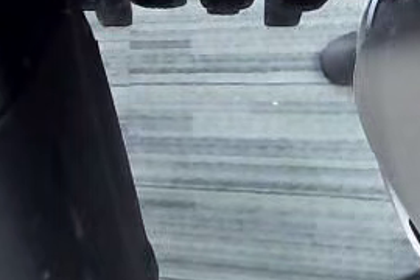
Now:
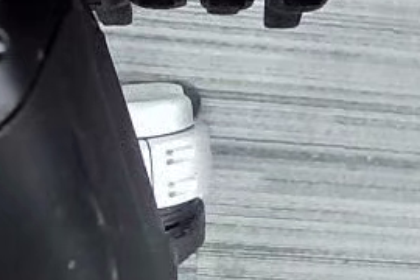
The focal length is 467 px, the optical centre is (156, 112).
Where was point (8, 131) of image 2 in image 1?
moved
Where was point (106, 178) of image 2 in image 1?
on the gripper
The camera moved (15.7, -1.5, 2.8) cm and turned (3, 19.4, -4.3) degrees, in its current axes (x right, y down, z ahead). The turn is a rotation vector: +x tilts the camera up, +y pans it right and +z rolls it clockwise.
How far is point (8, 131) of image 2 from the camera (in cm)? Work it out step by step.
Match in image 1: it moved, so can't triangulate
Depth by eye ≈ 5.2 cm
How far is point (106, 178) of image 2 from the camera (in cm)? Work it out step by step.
Match in image 1: it moves with the camera, so can't triangulate
Depth by eye ≈ 6.2 cm
